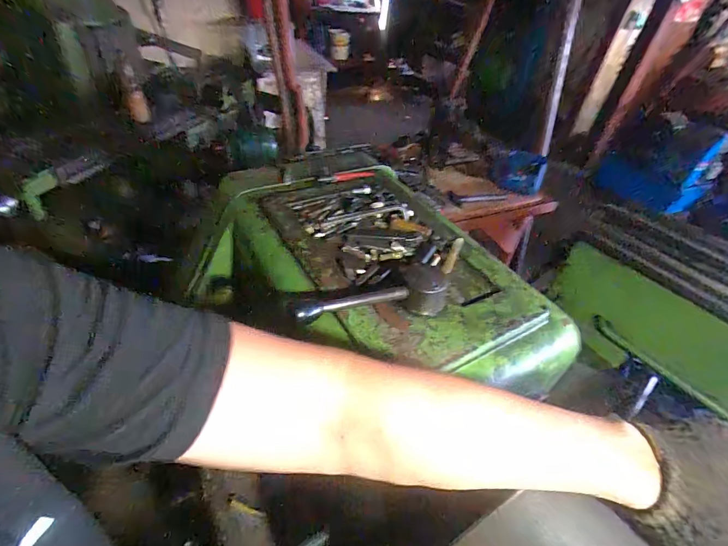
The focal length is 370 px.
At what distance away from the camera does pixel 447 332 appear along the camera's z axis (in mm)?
478

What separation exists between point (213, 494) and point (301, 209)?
0.533 metres

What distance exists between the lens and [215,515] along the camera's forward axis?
25.11 inches

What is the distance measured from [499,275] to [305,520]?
1.785ft

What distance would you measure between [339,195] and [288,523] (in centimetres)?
60.0

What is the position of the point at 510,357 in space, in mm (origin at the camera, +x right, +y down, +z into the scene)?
(195, 112, 487)

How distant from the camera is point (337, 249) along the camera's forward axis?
1.916 ft

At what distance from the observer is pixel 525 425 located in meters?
0.283

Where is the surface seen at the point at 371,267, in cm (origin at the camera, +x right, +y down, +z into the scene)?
(1.2, -0.8, 56.4)

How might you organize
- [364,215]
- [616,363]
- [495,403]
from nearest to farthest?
1. [495,403]
2. [364,215]
3. [616,363]

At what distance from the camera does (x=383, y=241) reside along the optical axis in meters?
0.605

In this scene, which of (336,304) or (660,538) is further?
(336,304)

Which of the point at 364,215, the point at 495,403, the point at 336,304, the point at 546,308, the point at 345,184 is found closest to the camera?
the point at 495,403

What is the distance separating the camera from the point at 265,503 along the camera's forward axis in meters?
0.654

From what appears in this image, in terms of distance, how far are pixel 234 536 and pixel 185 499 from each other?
0.107 m

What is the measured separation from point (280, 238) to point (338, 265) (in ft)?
0.404

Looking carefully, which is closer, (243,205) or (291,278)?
(291,278)

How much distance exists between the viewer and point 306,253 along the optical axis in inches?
22.66

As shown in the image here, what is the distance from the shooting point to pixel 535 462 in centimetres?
27.5

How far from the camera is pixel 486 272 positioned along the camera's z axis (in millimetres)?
581

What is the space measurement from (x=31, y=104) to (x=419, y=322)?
0.510 meters

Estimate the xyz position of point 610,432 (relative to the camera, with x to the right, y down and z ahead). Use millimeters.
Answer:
(197, 127, 293)

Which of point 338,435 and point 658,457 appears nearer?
point 338,435
